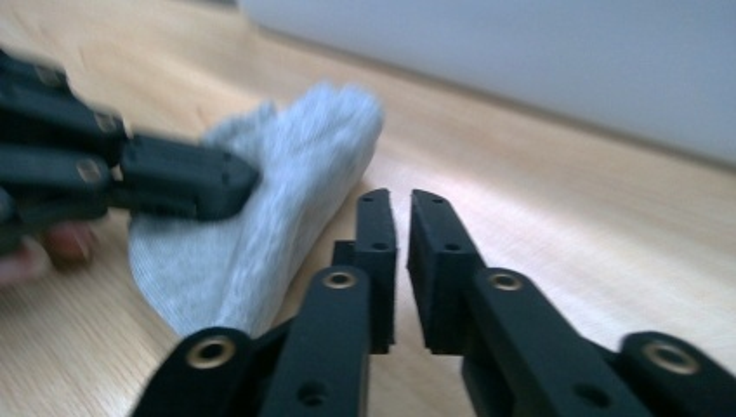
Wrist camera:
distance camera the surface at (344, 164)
About 4.4 inches from the camera.
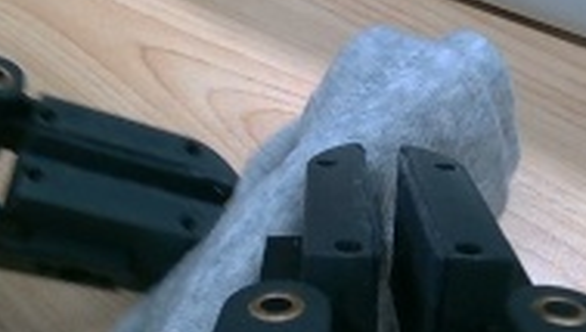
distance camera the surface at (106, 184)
About 4.6 inches from the camera.
